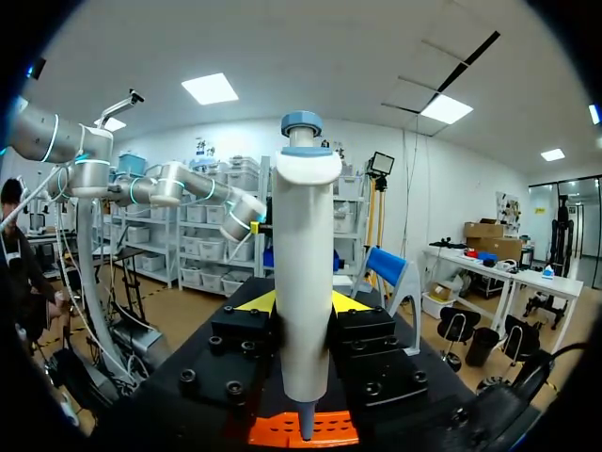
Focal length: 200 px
Which is more close to camera, the spot at pixel (149, 276) or the spot at pixel (250, 197)?
A. the spot at pixel (149, 276)
B. the spot at pixel (250, 197)
Answer: B
What distance is the spot at pixel (356, 254) from the camera at?
A. 259 cm
B. 494 cm
Answer: A
How far does the camera sit from the spot at pixel (368, 223)?
A. 143 cm
B. 216 cm
C. 328 cm
Answer: B
Distance of the spot at pixel (147, 306) from the lens?
A. 158 cm
B. 96 cm
Answer: A
How far from the camera would you say the spot at pixel (202, 298) is?
A. 102 cm
B. 217 cm
C. 148 cm
D. 69 cm
Answer: B
what depth is the spot at pixel (341, 109) at
A. 605 cm
B. 384 cm
C. 154 cm
D. 243 cm
Answer: D
How far off is the spot at pixel (341, 109) from the spot at pixel (149, 276)?
A. 823 cm
B. 378 cm
Answer: B
